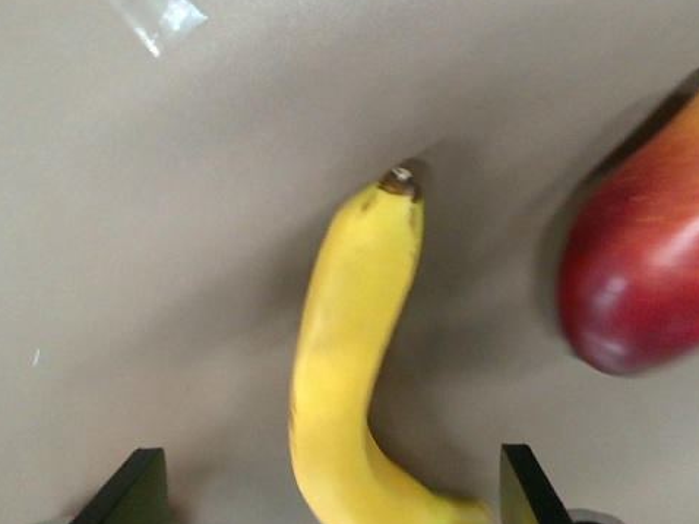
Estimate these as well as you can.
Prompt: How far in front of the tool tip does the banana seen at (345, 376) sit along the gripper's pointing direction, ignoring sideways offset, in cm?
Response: Approx. 5.0 cm.

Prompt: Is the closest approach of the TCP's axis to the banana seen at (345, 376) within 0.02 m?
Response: Yes.

